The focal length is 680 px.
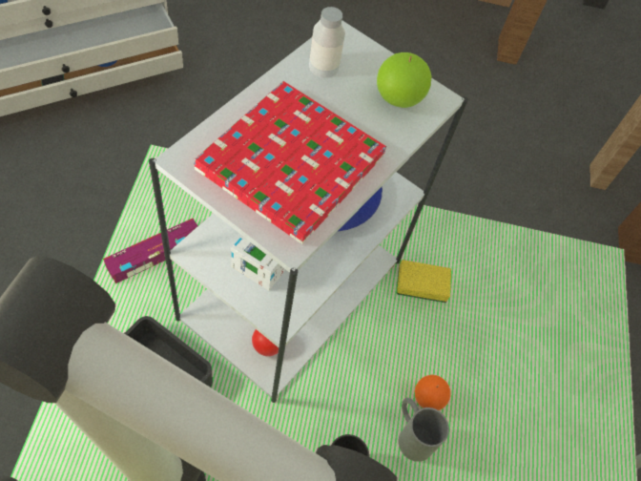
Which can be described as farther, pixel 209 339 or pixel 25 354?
pixel 209 339

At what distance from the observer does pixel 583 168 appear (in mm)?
2685

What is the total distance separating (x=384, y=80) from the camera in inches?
38.35

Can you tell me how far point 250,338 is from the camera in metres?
1.334

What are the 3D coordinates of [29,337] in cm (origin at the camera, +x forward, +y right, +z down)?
(62.3, -26.5, 8.8)

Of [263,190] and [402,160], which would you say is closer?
[263,190]

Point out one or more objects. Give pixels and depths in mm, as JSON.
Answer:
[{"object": "box", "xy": [290, 160], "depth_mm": 917}, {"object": "bottle", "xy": [327, 43], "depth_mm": 977}, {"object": "sponge", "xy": [423, 281], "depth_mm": 1422}]

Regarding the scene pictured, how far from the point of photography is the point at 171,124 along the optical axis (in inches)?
101.37

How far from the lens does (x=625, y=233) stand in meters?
2.474

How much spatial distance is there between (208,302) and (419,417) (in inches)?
18.33

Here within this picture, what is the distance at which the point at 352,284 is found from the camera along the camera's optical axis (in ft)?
4.660

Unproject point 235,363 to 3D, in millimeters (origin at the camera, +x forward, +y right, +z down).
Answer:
(1305, -163, 234)

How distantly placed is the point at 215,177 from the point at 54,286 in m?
0.302

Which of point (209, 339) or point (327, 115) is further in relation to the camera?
point (209, 339)

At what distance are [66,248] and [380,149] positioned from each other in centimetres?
161.1

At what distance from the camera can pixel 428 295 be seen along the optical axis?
1416 millimetres

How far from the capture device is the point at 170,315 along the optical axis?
1353 millimetres

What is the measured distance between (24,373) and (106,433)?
23.5cm
